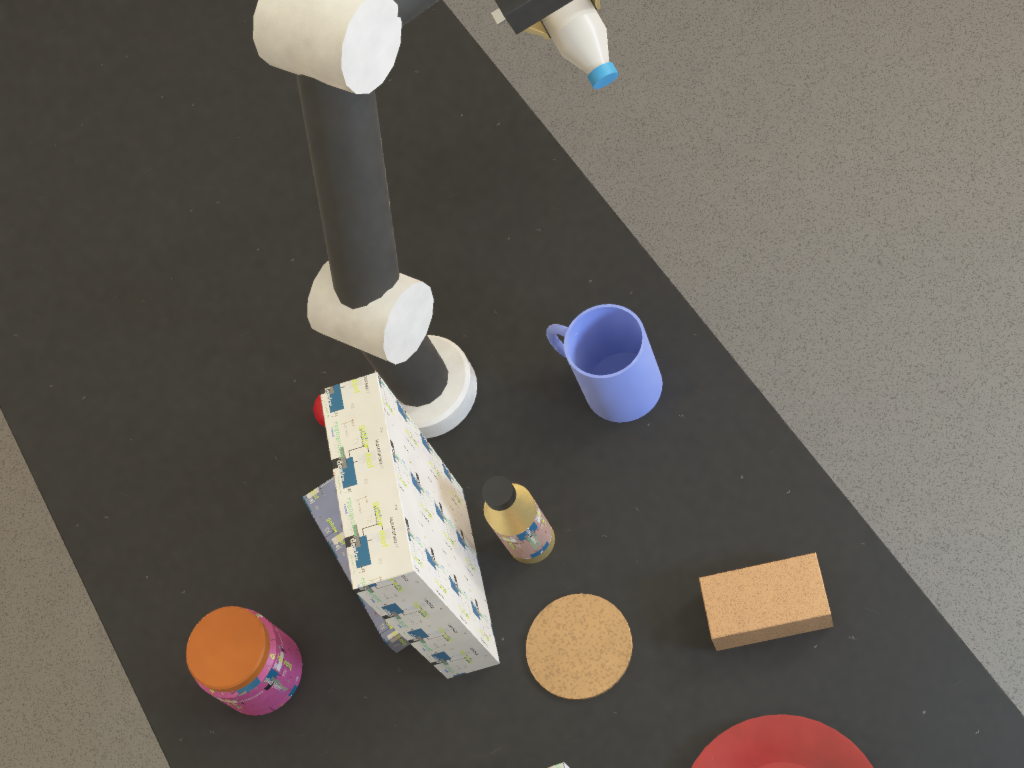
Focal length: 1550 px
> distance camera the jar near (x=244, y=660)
Its depth is about 1.47 metres.
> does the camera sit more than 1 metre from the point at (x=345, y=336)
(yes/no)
yes
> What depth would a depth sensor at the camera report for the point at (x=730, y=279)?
About 2.57 metres from the camera.
